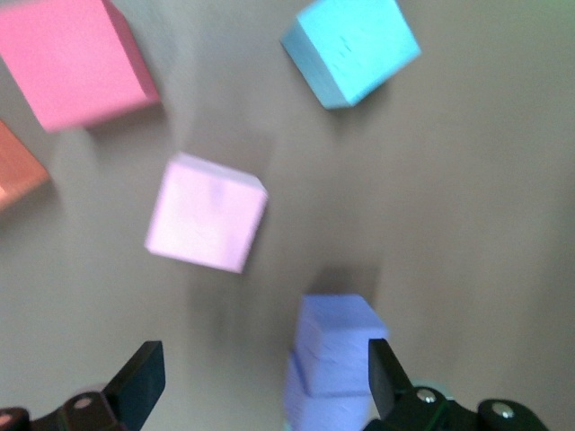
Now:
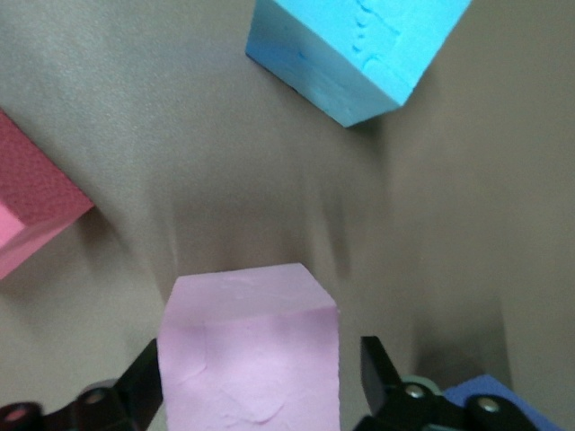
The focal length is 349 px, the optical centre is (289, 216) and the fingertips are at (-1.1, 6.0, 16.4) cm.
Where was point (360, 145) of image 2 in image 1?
[329, 122]
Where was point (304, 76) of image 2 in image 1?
[308, 69]
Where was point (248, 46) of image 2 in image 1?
[282, 38]
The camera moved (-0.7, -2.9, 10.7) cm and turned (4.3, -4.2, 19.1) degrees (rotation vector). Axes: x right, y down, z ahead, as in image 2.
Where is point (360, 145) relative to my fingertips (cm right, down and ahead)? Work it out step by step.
In image 1: (329, 122)
Lens distortion: small
Corrected for the turn = (329, 122) rotated by (-4.3, 4.2, -19.1) degrees = (325, 137)
Disparity in x = 325 − 360 = -35 px
Pixels from centre = 325 − 289 = 36 px
Depth = (focal length × move right − pixels from centre × move ahead) ÷ disparity = (349 × (-0.7) − 36 × 10.7) ÷ (-35) = (-244.3 − 385.2) ÷ (-35) = -629.5 ÷ (-35) = 18.0 cm
Right of the camera = (x − centre x) × depth ÷ focal length = (360 − 289) × 18.0 ÷ 349 = 3.7 cm
Down from the camera = (y − centre y) × depth ÷ focal length = (145 − 216) × 18.0 ÷ 349 = -3.7 cm
From the fingertips = (right, down, depth) − fingertips = (3.7, -3.7, 18.0) − (-1.1, 6.0, 16.4) = (4.8, -9.7, 1.6) cm
Is that point where the fingertips would close? no
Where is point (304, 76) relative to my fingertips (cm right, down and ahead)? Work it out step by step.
In image 1: (308, 69)
Lens distortion: small, but the point shifts too little to triangulate reliably
Depth ≈ 14.9 cm
Right of the camera = (x − centre x) × depth ÷ focal length = (304 − 289) × 14.9 ÷ 349 = 0.6 cm
Down from the camera = (y − centre y) × depth ÷ focal length = (76 − 216) × 14.9 ÷ 349 = -6.0 cm
From the fingertips = (right, down, depth) − fingertips = (0.6, -6.0, 14.9) − (-1.1, 6.0, 16.4) = (1.7, -12.0, -1.5) cm
Is that point where the fingertips would close? no
